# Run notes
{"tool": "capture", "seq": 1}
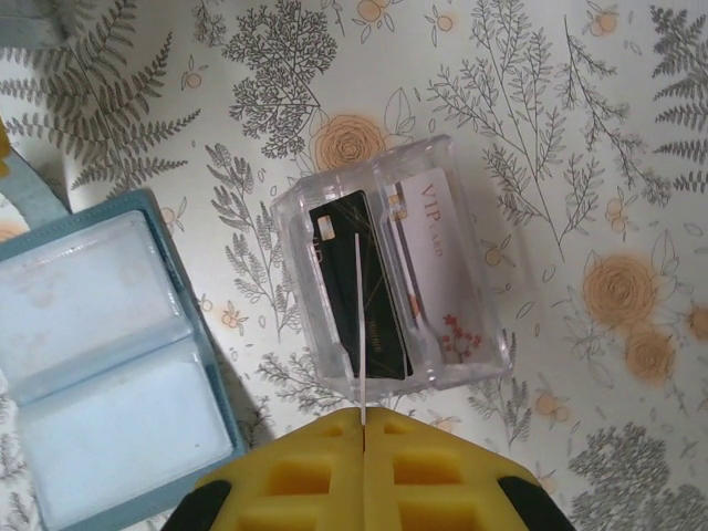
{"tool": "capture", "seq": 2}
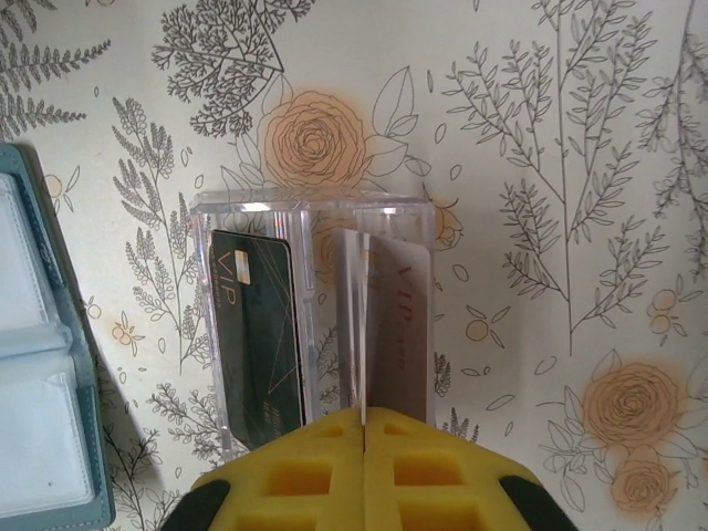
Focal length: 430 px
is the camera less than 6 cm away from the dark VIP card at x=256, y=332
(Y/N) N.
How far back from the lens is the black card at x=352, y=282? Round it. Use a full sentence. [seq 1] The black card at x=352, y=282 has a depth from the camera of 20 cm.
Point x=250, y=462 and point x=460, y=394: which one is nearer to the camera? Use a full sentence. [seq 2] The nearer to the camera, of point x=250, y=462 and point x=460, y=394, is point x=250, y=462.
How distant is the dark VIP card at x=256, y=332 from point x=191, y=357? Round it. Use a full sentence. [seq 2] Measured in 3D, the distance from point x=191, y=357 to the dark VIP card at x=256, y=332 is 5 cm.
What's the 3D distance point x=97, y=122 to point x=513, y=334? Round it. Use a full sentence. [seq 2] The direct distance between point x=97, y=122 and point x=513, y=334 works out to 18 cm.
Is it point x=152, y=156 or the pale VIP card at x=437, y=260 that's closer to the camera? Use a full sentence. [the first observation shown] Between point x=152, y=156 and the pale VIP card at x=437, y=260, the one that comes first in depth is the pale VIP card at x=437, y=260.
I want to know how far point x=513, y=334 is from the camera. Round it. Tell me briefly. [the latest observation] From the lens, point x=513, y=334 is about 18 cm away.
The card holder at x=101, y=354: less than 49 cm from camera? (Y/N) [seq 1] Y.
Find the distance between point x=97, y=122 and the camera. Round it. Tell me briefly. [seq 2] In camera coordinates, point x=97, y=122 has a depth of 16 cm.
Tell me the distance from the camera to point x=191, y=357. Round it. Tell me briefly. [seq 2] The picture puts point x=191, y=357 at a depth of 18 cm.
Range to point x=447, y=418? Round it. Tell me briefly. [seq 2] Looking through the camera, point x=447, y=418 is about 19 cm away.
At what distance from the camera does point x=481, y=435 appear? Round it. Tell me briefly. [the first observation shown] The distance from the camera to point x=481, y=435 is 24 cm.
